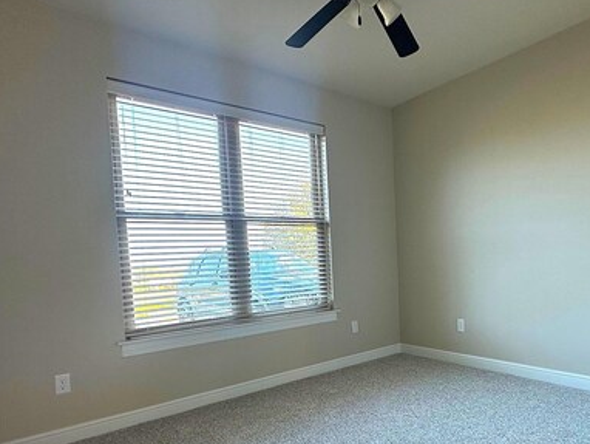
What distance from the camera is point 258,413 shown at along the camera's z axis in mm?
2954

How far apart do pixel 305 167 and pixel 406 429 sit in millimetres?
2366

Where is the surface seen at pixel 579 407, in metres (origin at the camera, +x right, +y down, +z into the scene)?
(1.92, 1.24, 2.55)

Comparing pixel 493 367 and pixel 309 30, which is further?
pixel 493 367

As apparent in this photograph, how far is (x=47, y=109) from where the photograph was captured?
290cm

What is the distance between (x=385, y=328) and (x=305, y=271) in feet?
3.84

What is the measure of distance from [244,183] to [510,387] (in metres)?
2.64

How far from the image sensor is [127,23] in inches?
124

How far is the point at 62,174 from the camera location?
2898 mm

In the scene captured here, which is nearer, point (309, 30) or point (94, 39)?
point (309, 30)

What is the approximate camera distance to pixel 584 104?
3065mm

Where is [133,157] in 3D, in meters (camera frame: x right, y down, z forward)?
(-1.04, -0.40, 3.18)

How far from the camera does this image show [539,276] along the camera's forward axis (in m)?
3.26

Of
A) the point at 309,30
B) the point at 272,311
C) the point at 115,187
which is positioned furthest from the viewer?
the point at 272,311

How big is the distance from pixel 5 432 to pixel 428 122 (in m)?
3.98

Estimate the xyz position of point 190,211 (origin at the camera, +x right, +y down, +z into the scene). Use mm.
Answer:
(-721, -54, 3322)

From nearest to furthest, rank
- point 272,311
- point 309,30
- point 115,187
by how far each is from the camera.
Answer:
point 309,30 < point 115,187 < point 272,311

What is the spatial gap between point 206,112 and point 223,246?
0.99 metres

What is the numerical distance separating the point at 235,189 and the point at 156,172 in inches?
23.0

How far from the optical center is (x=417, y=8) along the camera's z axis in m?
2.97

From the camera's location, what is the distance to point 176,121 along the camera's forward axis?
132 inches

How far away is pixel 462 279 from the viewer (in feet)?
12.6

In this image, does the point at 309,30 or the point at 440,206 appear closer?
the point at 309,30
